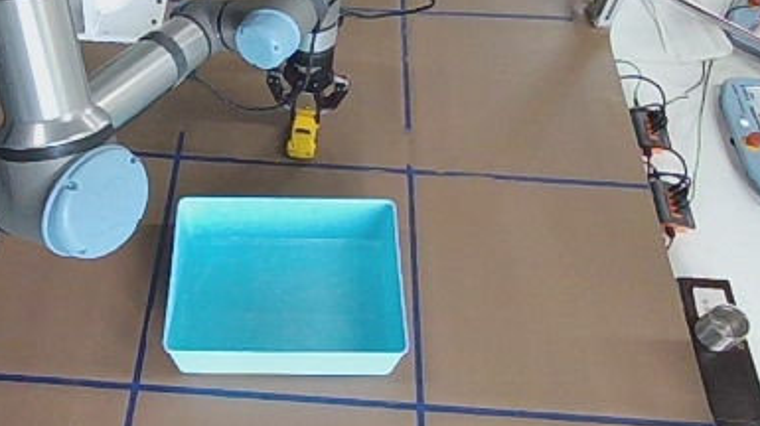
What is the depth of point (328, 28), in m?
1.070
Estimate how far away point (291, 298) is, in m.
1.093
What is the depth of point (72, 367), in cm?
103.9
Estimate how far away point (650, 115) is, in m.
1.386
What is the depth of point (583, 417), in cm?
100.1
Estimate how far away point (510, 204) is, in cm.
120.0
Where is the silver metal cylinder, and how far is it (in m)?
(725, 326), 1.091 m
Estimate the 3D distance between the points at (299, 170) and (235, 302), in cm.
26.7
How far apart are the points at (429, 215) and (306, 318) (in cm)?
27.4
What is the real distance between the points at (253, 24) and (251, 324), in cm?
43.1
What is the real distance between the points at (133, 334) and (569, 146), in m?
0.800
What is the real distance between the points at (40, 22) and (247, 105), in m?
0.680
